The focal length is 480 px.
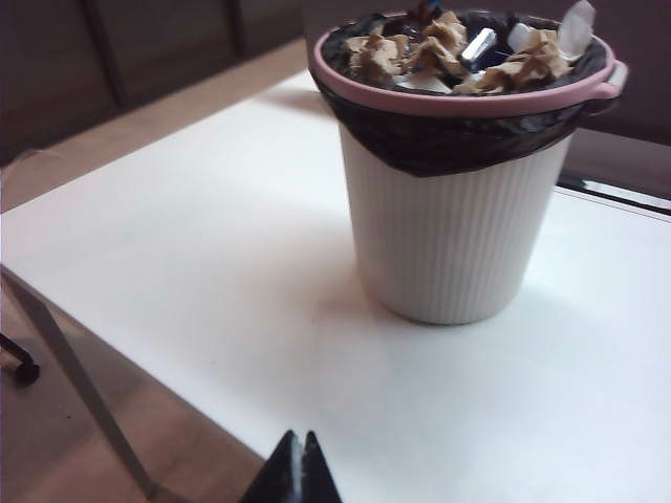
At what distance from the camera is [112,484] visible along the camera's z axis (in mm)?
1171

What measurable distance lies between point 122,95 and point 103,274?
8.962ft

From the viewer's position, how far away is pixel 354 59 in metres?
0.42

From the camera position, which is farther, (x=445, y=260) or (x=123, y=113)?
(x=123, y=113)

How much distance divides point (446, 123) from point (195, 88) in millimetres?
3284

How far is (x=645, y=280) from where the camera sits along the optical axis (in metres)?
0.54

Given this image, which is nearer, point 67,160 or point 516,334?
point 516,334

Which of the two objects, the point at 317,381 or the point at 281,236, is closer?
the point at 317,381

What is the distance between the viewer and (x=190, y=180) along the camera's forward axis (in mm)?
774

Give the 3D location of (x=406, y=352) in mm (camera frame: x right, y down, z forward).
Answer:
(65, 103, 476)

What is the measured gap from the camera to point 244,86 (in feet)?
10.66

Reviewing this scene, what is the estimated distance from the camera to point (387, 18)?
48.5 cm

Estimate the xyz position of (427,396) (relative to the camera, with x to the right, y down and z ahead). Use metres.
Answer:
(0.078, 0.134, 0.435)

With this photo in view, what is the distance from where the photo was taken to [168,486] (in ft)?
3.83

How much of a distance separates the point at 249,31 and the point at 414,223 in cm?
366.6

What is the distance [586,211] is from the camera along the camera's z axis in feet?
2.12

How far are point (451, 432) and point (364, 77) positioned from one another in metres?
0.31

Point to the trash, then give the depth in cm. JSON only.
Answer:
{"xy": [466, 55], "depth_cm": 40.1}
